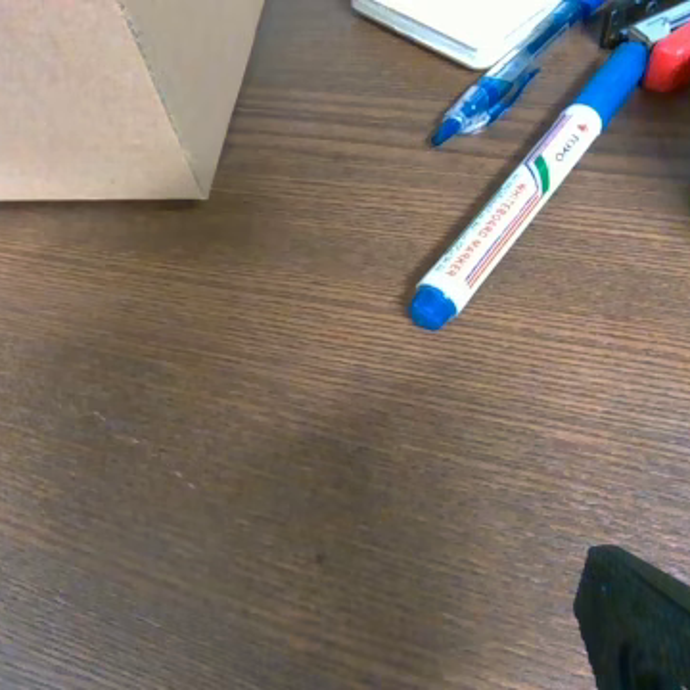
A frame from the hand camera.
Suppose you drive the end effector forward by 30 cm. Would you still come up short of the marker near x=449, y=286? True or false? -> false
Suppose you drive the end effector forward by 30 cm. Would you still come up short of the box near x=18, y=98? True or false? -> false
What lateral offset separates the box from the gripper's fingertips? -> left: 9 cm
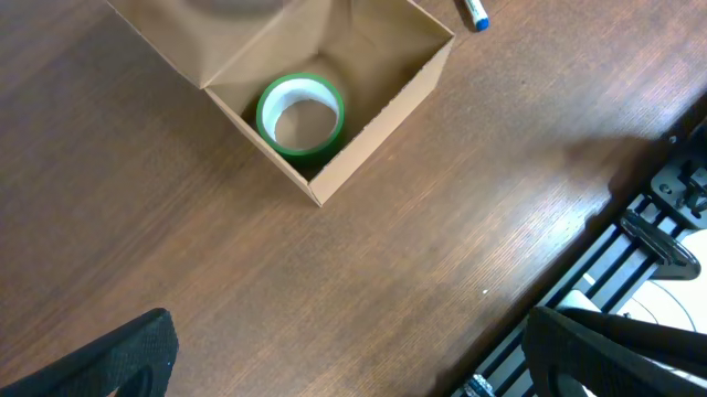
Suppose you drive the end effector forward by 100 cm. Would you still come up short of the box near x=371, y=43? True or false? -> false
Suppose you drive the end effector forward by 30 cm. Would you still come up short of the marker? True or false? -> true
What lateral offset separates the box from the gripper's fingertips? -> right: 2 cm
